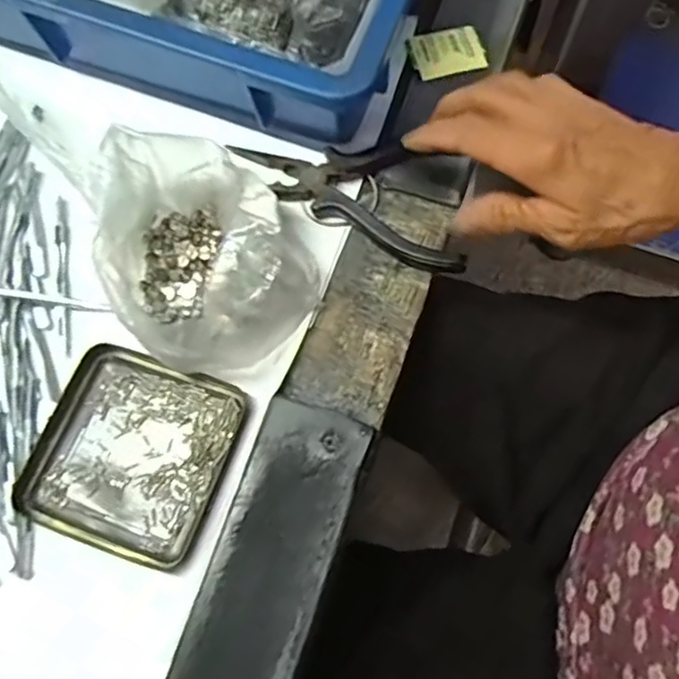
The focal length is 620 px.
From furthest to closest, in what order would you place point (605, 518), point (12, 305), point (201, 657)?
point (12, 305) > point (605, 518) > point (201, 657)

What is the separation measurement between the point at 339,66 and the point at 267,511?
0.759 feet

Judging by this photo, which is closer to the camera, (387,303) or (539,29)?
(387,303)

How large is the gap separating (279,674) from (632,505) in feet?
0.594

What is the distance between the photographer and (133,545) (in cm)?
30.7

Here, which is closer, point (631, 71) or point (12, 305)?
point (12, 305)

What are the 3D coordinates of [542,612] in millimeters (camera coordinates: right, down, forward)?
(129, 173, 393)

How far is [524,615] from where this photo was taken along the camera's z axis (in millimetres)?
392

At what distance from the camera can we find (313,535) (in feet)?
0.979

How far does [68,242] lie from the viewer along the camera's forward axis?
0.370 meters

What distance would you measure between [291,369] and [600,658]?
0.690ft

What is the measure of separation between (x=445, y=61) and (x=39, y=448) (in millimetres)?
333

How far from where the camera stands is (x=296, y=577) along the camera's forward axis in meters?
0.292

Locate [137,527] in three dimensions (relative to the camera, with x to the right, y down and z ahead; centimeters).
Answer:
(-10.1, 9.4, 31.1)

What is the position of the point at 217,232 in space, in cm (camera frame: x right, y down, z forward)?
(-7.1, -6.2, 35.9)

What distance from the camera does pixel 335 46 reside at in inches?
14.47

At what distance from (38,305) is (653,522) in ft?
1.116

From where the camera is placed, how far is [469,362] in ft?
1.348

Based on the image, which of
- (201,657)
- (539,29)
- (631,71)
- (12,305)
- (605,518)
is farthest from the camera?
(539,29)

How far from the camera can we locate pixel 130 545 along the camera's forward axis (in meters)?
0.307

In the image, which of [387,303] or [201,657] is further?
[387,303]

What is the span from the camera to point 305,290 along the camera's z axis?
1.124 feet

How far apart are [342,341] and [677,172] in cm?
18.0
